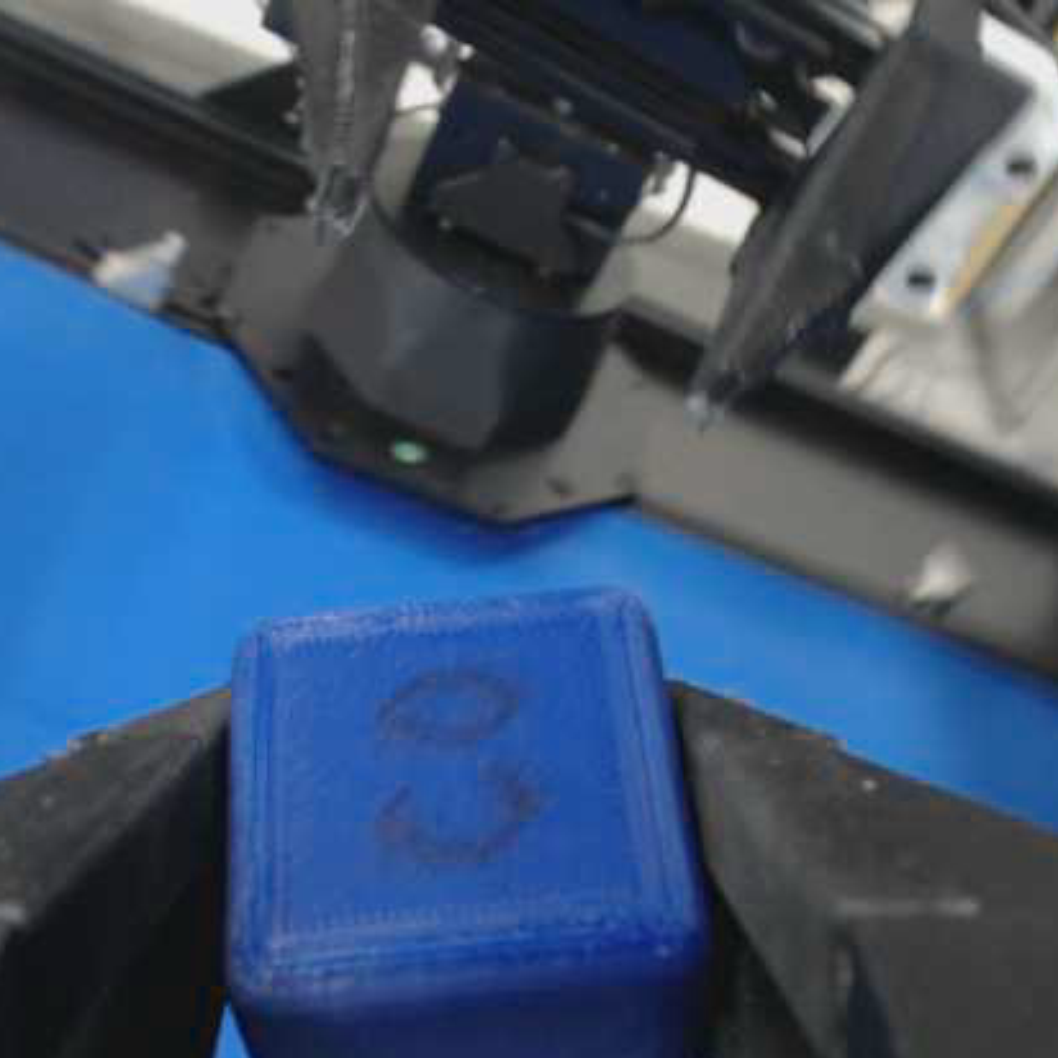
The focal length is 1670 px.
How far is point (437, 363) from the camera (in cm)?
69.2
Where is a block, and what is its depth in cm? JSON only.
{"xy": [466, 874], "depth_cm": 12.0}
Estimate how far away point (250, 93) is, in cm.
82.2
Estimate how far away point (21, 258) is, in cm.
69.9
